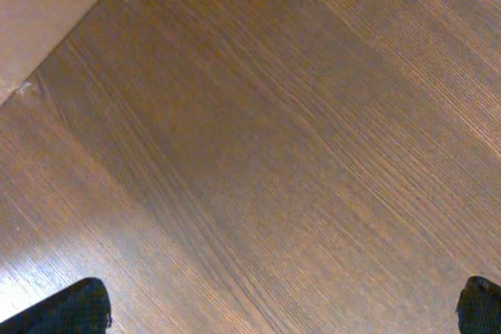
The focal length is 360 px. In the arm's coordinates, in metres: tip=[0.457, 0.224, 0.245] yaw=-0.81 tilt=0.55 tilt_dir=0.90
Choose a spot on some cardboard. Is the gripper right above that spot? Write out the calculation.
Cardboard: pixel (7, 9)
Spot straight below the gripper: (309, 225)
Offset right in the picture ≈ -0.279 m
Offset up in the picture ≈ 0.198 m
Picture right, in the arm's axes = (cos(yaw), sin(yaw)) = (cos(-0.81), sin(-0.81)) = (0.689, -0.724)
Picture up, in the arm's axes = (-sin(yaw), cos(yaw)) = (0.724, 0.689)
Move = offset right × picture right + offset up × picture up = -0.279 × (0.689, -0.724) + 0.198 × (0.724, 0.689) = (-0.049, 0.338) m
New position = tip + move = (0.457, 0.224) + (-0.049, 0.338) = (0.408, 0.562) m
Distance to move = √((-0.049)² + 0.338²) = 0.342 m
Lined up (within 0.02 m)? 0.342 ≥ 0.02, so no
